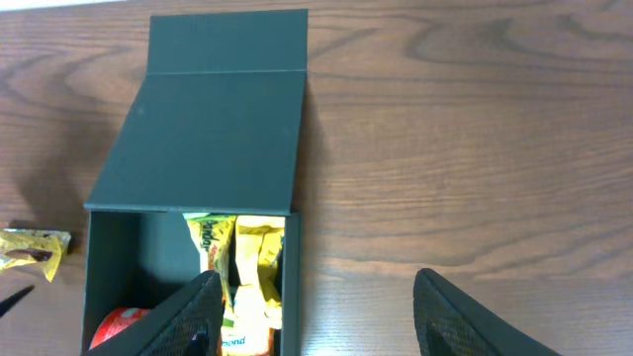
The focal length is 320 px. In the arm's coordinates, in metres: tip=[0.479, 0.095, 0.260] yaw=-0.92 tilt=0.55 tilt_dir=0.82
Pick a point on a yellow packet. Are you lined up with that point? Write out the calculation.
Yellow packet: at (30, 246)
Going straight down, the gripper lands at: (339, 233)
Offset right in the picture ~ -0.363 m
Offset up in the picture ~ -0.020 m
Picture right, in the arm's axes = (cos(yaw), sin(yaw)) = (cos(-0.92), sin(-0.92)) = (0.606, -0.796)
Picture up, in the arm's axes = (-sin(yaw), cos(yaw)) = (0.796, 0.606)
Move = offset right * picture right + offset up * picture up = -0.363 * (0.606, -0.796) + (-0.020) * (0.796, 0.606) = (-0.236, 0.277) m
Target = tip + move = (0.479, 0.095) + (-0.236, 0.277) = (0.243, 0.372) m
Length of the move = sqrt((-0.236)**2 + 0.277**2) = 0.364 m
Lined up (within 0.02 m)? 0.364 >= 0.02, so no
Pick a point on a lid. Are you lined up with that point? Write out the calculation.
Lid: at (203, 157)
Going straight down, the gripper lands at: (339, 233)
Offset right in the picture ~ -0.135 m
Offset up in the picture ~ 0.077 m
Picture right, in the arm's axes = (cos(yaw), sin(yaw)) = (cos(-0.92), sin(-0.92)) = (0.606, -0.796)
Picture up, in the arm's axes = (-sin(yaw), cos(yaw)) = (0.796, 0.606)
Move = offset right * picture right + offset up * picture up = -0.135 * (0.606, -0.796) + 0.077 * (0.796, 0.606) = (-0.021, 0.154) m
Target = tip + move = (0.479, 0.095) + (-0.021, 0.154) = (0.458, 0.249) m
Length of the move = sqrt((-0.021)**2 + 0.154**2) = 0.155 m
Lined up (within 0.02 m)? 0.155 >= 0.02, so no
